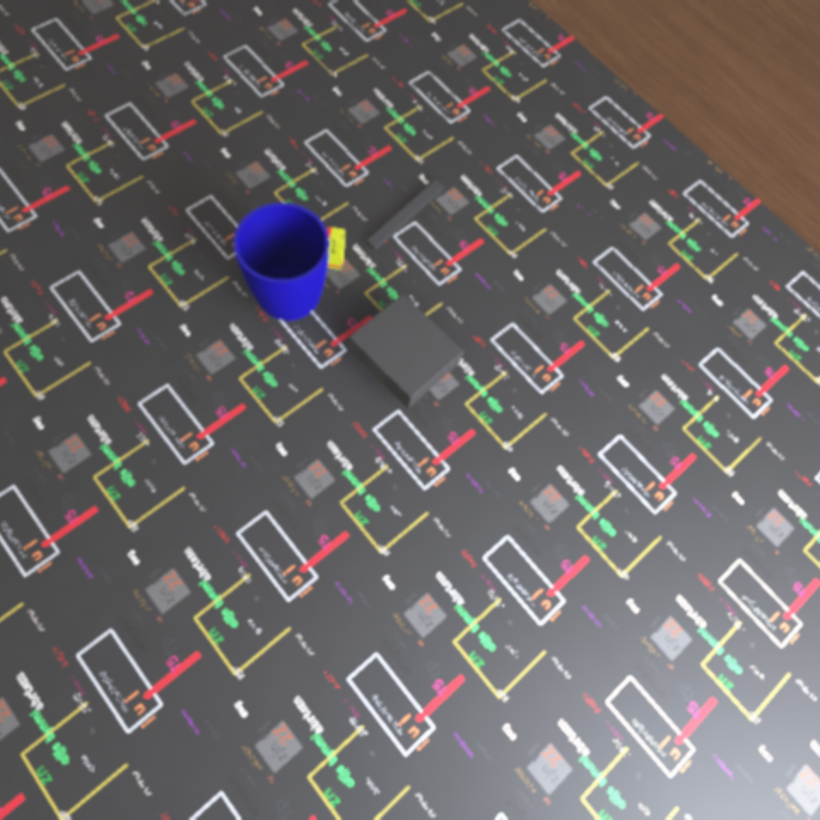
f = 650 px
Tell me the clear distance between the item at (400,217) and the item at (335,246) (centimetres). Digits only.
3.1
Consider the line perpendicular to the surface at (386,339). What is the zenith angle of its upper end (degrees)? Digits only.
0
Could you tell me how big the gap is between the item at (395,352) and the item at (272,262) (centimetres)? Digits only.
5.1
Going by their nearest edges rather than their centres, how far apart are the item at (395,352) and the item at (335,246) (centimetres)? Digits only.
7.3
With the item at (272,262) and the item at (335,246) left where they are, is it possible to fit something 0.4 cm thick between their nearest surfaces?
yes
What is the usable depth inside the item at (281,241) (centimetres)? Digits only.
8.3
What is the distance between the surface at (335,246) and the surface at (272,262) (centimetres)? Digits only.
6.9
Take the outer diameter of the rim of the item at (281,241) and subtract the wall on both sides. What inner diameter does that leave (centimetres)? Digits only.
7.8
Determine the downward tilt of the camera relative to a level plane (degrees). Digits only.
68
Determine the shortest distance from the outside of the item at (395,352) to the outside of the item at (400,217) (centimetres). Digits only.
7.3
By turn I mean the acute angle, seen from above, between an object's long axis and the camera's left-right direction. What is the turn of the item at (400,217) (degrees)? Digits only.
49
